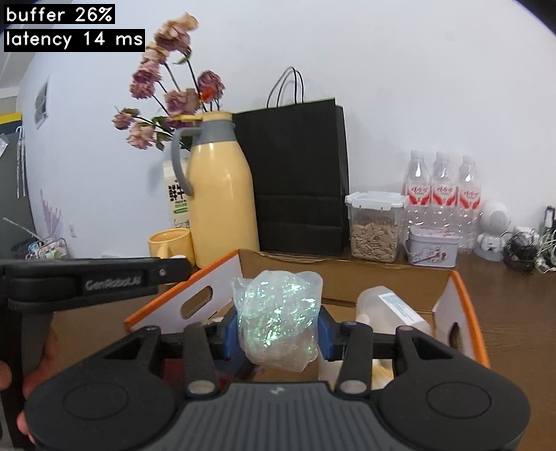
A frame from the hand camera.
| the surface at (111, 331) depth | 32 cm |
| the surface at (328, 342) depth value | 10 cm |
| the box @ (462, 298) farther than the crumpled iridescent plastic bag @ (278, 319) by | 10 cm |
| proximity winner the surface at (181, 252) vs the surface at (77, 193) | the surface at (181, 252) |
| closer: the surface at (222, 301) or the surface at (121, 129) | the surface at (222, 301) |
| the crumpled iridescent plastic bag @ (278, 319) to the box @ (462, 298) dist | 22 cm |
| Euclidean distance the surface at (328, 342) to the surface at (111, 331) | 37 cm |
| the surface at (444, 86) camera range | 41 cm |
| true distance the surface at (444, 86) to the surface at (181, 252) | 69 cm |
